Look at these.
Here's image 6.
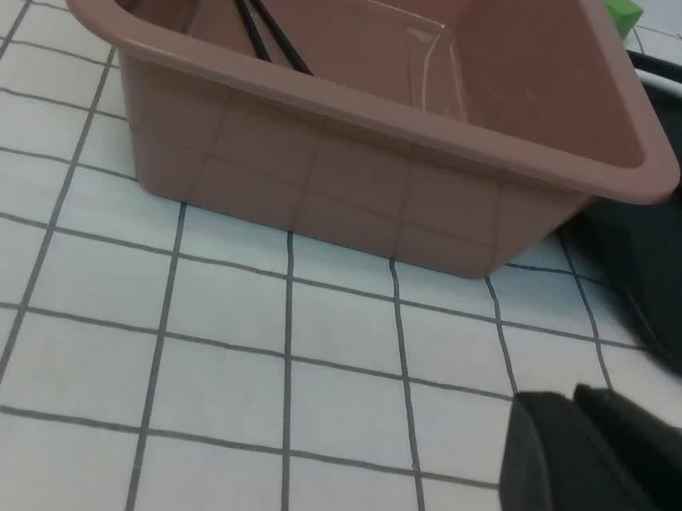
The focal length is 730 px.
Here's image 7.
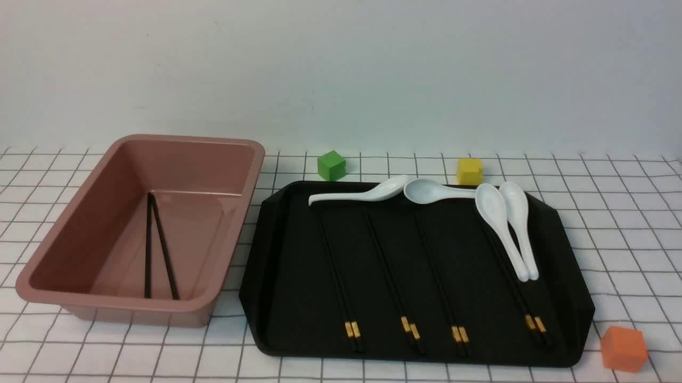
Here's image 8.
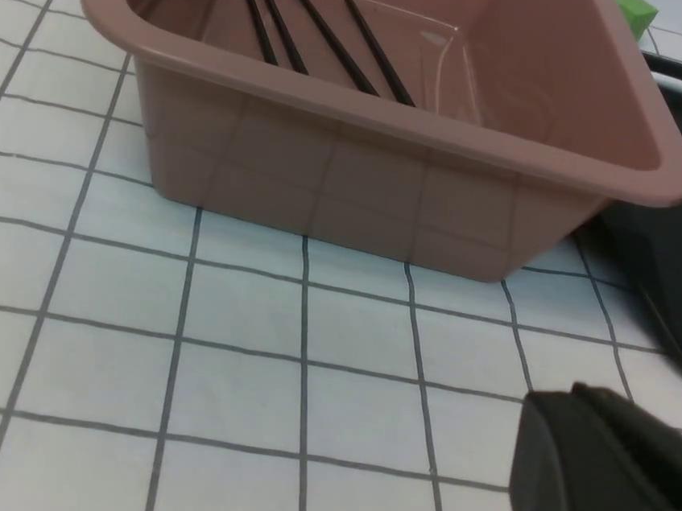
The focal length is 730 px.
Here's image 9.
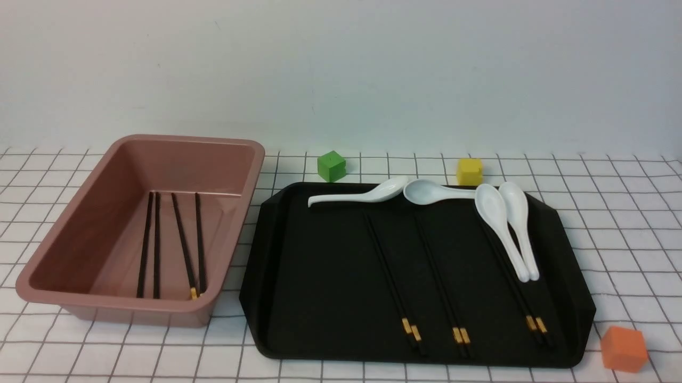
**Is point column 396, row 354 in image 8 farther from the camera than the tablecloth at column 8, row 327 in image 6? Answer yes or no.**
Yes

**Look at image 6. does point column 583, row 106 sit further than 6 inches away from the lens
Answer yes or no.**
Yes

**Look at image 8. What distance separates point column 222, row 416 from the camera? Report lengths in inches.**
9.5 inches

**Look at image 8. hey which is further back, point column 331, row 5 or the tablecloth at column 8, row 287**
Point column 331, row 5

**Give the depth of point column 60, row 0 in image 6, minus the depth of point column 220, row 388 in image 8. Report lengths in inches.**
5.0 inches

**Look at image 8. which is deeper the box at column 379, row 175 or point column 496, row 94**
Point column 496, row 94

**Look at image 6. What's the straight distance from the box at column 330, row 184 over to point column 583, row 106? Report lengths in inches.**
4.9 inches

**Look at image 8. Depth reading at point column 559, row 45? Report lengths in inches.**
14.8 inches

